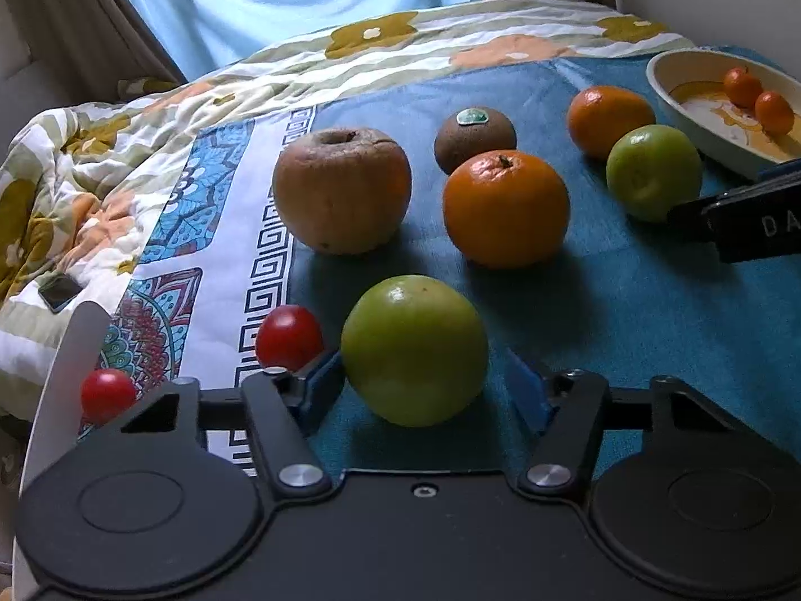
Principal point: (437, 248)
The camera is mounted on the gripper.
Locate the kiwi in 3D relative to the camera. Output x, y, z in mm, where the axes are x right, y down, z forward.
(27, -75, 239)
